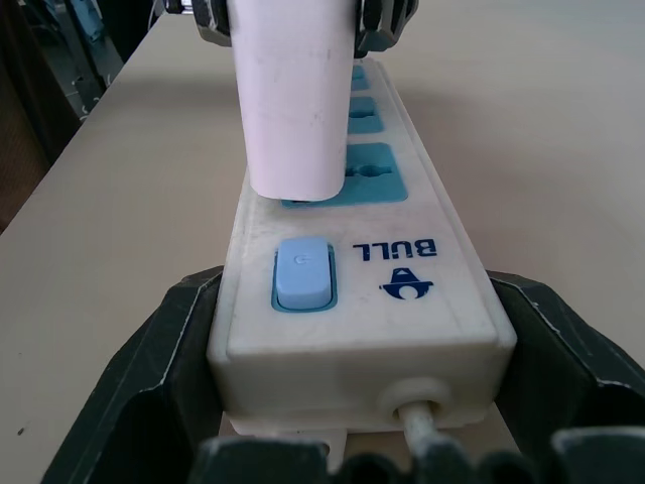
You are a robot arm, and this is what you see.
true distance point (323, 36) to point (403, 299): 5.0 cm
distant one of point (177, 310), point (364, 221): Point (364, 221)
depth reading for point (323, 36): 7.1 cm
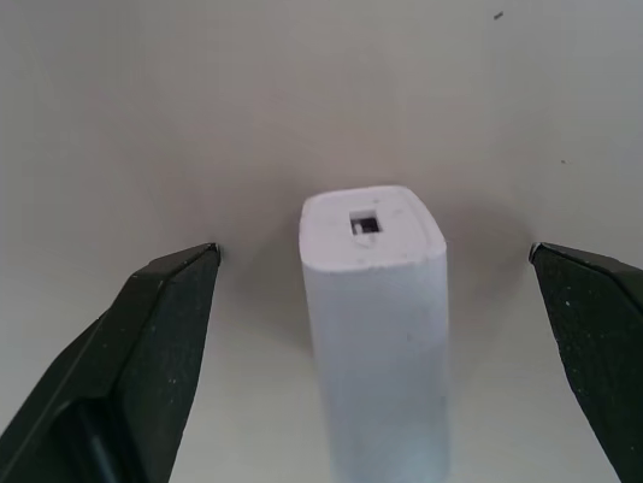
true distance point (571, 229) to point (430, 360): 4.9 cm
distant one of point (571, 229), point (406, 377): Point (571, 229)
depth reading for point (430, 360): 8.6 cm
